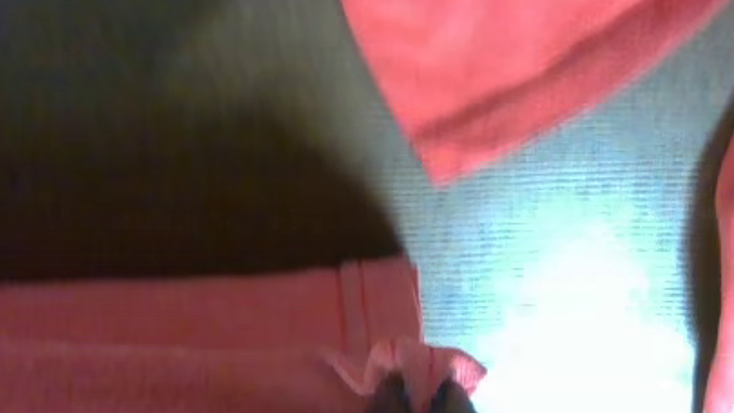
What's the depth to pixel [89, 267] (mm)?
181mm
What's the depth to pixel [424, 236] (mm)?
177mm
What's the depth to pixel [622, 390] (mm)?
203mm
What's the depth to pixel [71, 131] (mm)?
164mm
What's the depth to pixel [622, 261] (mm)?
181mm
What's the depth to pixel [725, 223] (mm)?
164mm
